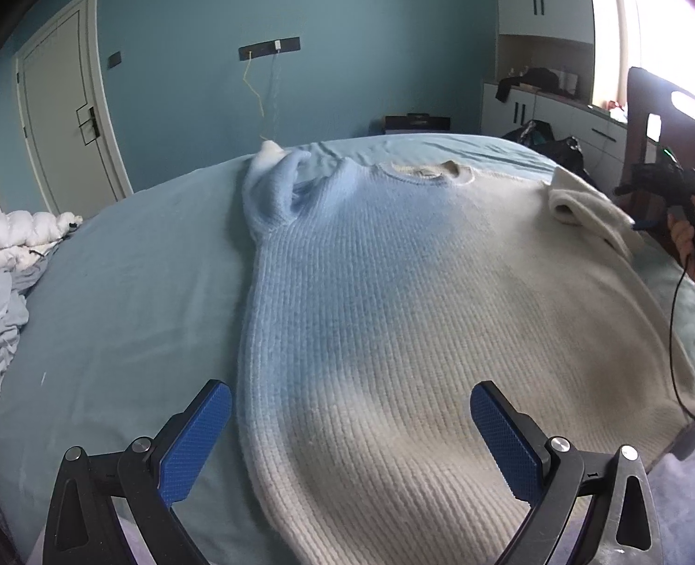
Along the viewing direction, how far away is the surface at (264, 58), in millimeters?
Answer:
1090 millimeters
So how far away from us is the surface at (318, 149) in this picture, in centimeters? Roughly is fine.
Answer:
72 centimeters
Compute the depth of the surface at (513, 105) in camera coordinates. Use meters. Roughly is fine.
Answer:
1.21 meters
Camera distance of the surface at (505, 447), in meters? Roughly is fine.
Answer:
0.07 meters
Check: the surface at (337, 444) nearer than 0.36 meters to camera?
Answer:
yes
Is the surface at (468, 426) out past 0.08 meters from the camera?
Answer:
yes
